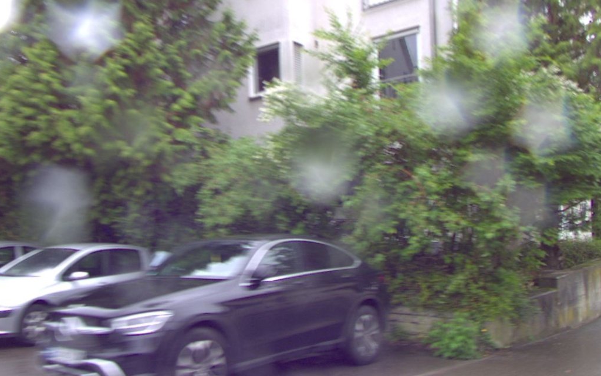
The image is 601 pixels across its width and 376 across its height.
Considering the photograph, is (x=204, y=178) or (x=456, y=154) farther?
(x=204, y=178)

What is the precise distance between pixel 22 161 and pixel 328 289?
7572 millimetres

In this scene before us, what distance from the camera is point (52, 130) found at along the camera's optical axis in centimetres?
1066

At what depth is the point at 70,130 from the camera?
1030cm

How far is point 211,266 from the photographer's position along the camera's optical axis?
24.2 ft

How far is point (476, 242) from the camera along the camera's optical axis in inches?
341

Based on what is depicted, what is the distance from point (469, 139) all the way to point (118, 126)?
20.6 ft

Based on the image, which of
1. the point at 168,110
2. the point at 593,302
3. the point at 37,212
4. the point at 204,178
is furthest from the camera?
the point at 37,212

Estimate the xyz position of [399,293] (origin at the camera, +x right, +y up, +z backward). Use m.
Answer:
(1.44, -1.51, -8.88)

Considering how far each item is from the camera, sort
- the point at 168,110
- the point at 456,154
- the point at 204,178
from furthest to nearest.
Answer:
the point at 168,110 > the point at 204,178 > the point at 456,154

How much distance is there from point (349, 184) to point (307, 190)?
0.65 metres

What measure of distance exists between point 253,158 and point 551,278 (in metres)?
5.34

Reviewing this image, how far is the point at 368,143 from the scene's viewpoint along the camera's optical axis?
32.8 ft

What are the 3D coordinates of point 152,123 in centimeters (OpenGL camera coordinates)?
(-256, 109, -995)

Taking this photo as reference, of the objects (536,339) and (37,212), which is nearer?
(536,339)

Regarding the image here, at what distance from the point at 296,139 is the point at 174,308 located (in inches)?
194

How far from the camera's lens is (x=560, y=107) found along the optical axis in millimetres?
8065

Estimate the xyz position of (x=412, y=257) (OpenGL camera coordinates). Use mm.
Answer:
(1691, -1038, -9333)

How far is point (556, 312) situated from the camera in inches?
394

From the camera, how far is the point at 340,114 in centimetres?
946

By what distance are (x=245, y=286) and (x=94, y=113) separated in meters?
5.83

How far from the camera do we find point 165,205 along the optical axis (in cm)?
1135

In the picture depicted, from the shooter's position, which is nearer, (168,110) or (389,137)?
(389,137)
